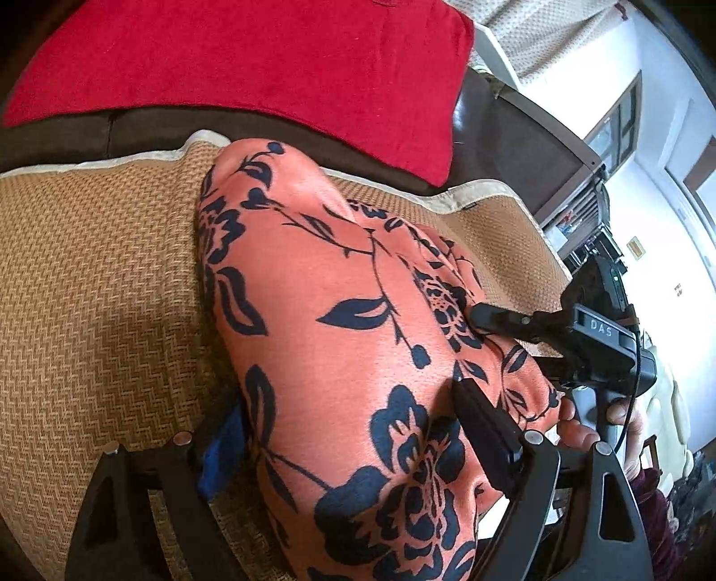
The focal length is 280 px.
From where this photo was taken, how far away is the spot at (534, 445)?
0.066 m
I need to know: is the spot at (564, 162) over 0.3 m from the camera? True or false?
true
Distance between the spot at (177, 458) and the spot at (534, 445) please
0.107 m
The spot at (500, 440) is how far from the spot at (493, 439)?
0.003 m
